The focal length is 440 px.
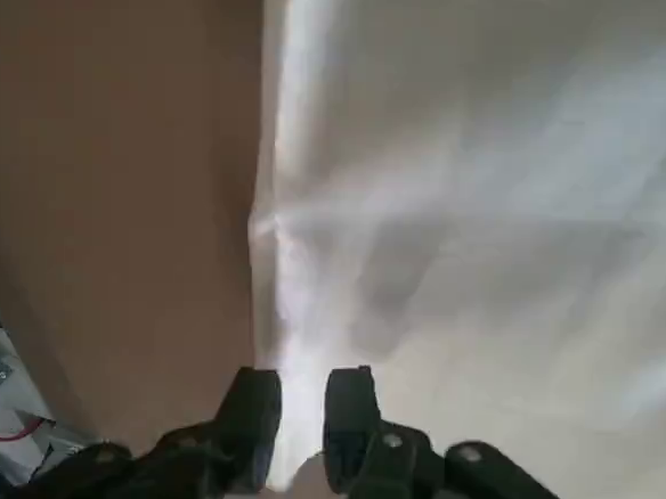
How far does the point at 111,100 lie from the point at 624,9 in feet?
0.479

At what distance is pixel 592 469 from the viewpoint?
0.682 feet

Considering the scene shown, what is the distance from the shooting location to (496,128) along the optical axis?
12.2 cm

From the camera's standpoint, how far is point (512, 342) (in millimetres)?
169

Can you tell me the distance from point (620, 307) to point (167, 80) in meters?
0.165

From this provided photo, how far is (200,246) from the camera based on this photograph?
17.6 centimetres

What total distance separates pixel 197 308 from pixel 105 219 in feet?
0.180

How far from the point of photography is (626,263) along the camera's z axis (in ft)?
0.451

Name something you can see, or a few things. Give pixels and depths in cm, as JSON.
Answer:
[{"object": "tablecloth", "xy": [478, 201], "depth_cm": 13.7}]

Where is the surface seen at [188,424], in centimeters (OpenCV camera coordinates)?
(-9.2, 11.1, 27.9)

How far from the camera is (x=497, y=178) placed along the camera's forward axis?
0.429ft

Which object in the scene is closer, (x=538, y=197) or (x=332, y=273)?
(x=538, y=197)

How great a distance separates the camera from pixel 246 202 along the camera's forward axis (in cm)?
15.8

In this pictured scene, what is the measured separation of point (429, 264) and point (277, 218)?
5.7cm

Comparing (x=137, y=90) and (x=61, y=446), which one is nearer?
(x=137, y=90)

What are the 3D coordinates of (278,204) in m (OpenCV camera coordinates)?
(-0.019, -0.016, 0.158)

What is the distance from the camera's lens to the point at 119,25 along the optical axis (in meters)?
0.128

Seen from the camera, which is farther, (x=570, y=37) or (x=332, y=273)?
(x=332, y=273)
